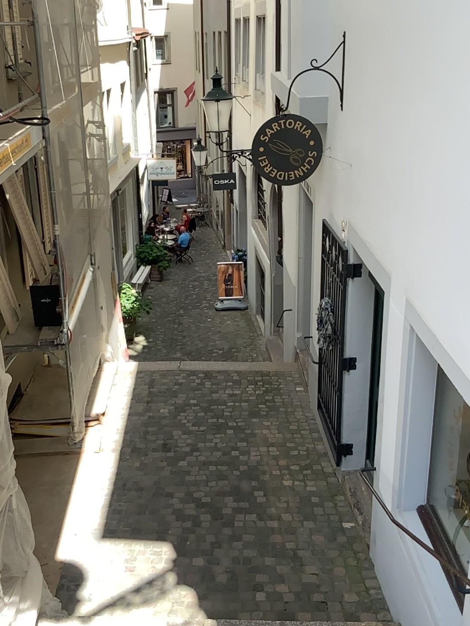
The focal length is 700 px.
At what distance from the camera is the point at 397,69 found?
3.89 metres

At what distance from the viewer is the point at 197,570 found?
5.00m

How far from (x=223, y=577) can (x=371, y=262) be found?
7.91 feet

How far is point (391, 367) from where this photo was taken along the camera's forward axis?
462 centimetres

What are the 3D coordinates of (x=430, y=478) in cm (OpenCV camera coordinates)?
(119, 101, 434)

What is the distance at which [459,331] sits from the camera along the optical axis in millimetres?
3155

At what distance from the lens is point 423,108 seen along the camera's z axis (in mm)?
3472

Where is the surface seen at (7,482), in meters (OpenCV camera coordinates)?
(-1.42, 1.05, 4.37)

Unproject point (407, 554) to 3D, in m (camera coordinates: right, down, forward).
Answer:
(1.04, 1.46, 4.34)

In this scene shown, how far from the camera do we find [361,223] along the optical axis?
5.00 m

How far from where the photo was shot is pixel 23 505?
461 cm

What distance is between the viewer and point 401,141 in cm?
388

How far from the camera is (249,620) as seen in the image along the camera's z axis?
14.7 feet
